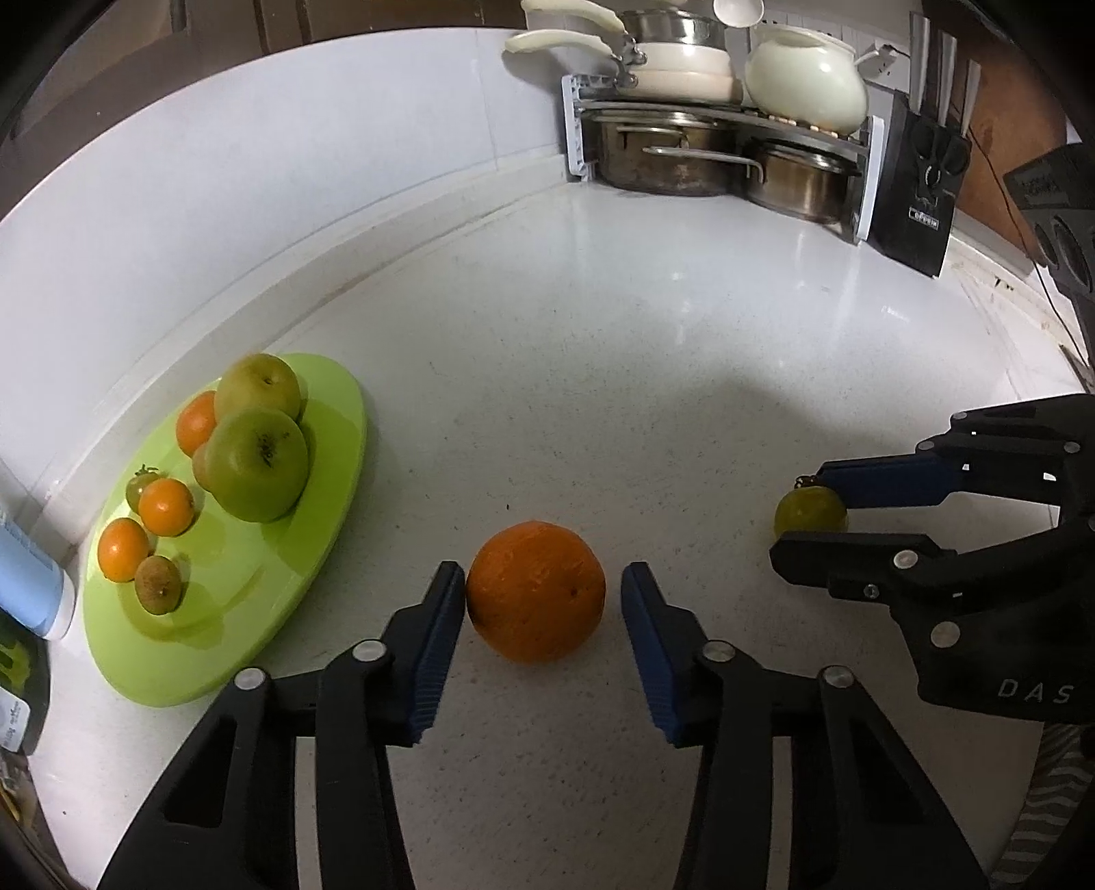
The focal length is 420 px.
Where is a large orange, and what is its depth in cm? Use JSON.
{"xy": [536, 591], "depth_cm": 10.4}
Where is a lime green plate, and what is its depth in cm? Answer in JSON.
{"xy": [322, 521], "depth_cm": 14.8}
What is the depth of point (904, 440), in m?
0.16
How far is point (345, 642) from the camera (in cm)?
13.3
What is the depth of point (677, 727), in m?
0.07
